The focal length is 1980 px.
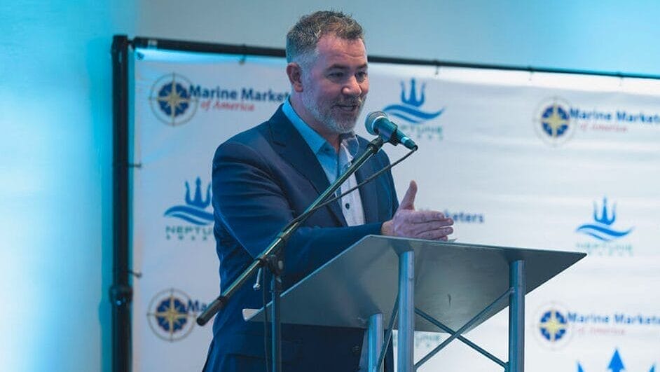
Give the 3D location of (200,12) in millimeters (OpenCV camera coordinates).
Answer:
(-662, -886, 10111)

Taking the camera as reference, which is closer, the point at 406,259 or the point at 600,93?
the point at 406,259

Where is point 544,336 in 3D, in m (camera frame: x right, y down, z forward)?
(1.11, 0.78, 10.23)

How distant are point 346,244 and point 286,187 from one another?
2.39ft

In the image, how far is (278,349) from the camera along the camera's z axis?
4621mm

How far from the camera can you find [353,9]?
1057 centimetres

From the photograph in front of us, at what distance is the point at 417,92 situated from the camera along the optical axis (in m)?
10.2

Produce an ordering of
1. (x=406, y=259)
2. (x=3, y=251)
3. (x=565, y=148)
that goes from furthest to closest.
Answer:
(x=565, y=148) → (x=3, y=251) → (x=406, y=259)

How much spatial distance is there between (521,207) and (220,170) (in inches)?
183

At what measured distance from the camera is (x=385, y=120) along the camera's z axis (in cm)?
522

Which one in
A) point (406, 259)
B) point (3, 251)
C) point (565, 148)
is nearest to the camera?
point (406, 259)

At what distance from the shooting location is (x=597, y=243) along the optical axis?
10.4m

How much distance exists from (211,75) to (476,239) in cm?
165

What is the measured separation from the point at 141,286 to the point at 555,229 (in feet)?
7.75

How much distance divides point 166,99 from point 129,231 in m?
0.69

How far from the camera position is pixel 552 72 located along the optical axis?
10.6 meters

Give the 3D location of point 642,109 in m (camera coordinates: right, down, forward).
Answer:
(1.70, -0.42, 10.77)

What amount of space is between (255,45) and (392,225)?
5.47 metres

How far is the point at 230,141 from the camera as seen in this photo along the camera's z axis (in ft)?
19.6

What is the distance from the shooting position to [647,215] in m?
10.6

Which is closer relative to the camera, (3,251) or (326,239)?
(326,239)

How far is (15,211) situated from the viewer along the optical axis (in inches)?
356
